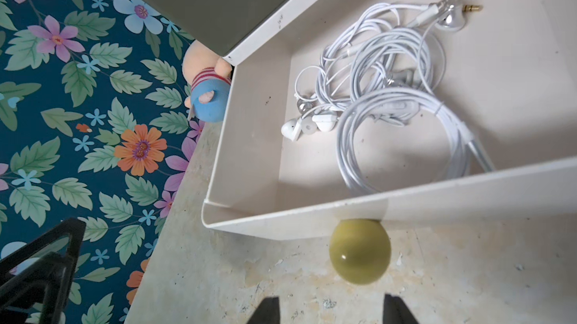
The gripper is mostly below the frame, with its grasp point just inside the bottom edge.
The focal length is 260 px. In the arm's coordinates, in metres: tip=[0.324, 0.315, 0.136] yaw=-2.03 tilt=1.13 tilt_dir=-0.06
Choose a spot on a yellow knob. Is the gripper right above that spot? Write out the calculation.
Yellow knob: pixel (359, 251)
Where the gripper would land: (441, 318)
Offset right in the image ≈ 0.006 m (measured in the arm's xy plane; from this camera angle, the point appears left of the landing spot)
Offset up in the image ≈ 0.021 m
Image right, in the arm's axes = (cos(yaw), sin(yaw)) = (cos(-2.03), sin(-2.03)) = (-0.443, -0.896)
Image up, in the arm's axes = (-sin(yaw), cos(yaw)) = (0.896, -0.443)
Move = offset right × image right + offset up × image up = 0.006 × (-0.443, -0.896) + 0.021 × (0.896, -0.443) = (0.016, -0.015) m
Goal = tip + move = (0.324, 0.315) + (0.016, -0.015) = (0.340, 0.300) m
Length of the move = √(0.016² + (-0.015)²) = 0.022 m
Lined up (within 0.02 m)? 0.022 ≥ 0.02, so no
